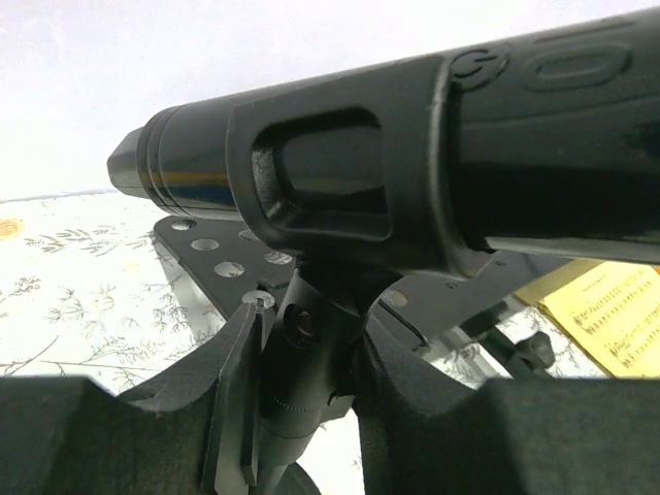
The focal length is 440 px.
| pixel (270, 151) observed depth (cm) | 9.0 |
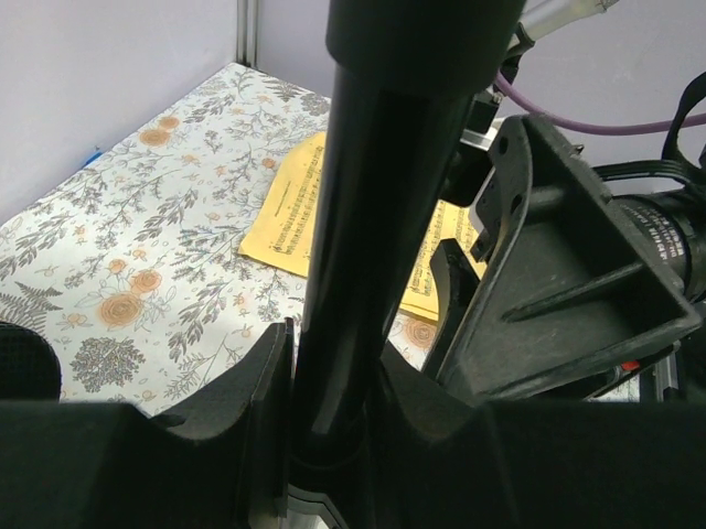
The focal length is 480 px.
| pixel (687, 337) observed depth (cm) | 54.6 |
